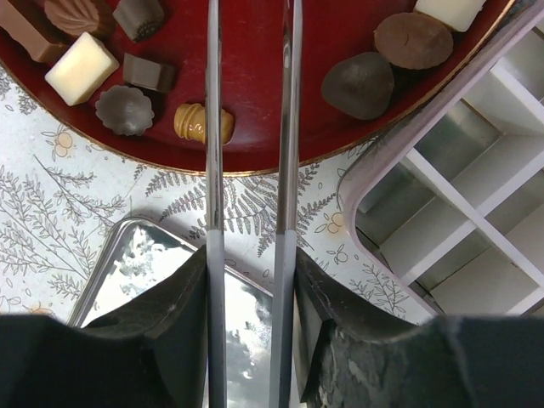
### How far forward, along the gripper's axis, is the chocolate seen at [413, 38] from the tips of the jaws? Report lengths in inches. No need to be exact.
4

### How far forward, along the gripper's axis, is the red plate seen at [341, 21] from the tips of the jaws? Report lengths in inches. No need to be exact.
4

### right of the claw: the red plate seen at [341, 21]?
Yes

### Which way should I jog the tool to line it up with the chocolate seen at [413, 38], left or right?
right

